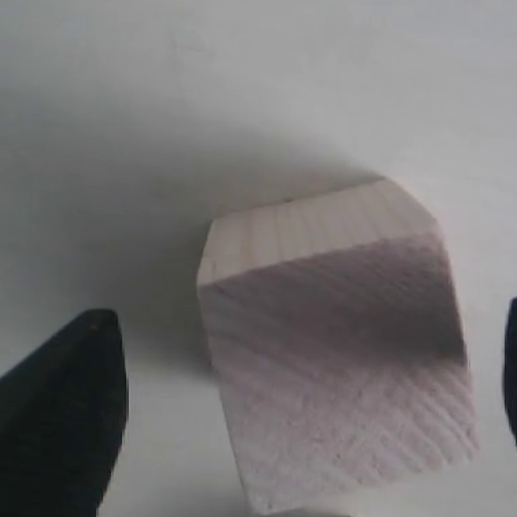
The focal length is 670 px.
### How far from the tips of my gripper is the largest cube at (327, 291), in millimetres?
11 mm

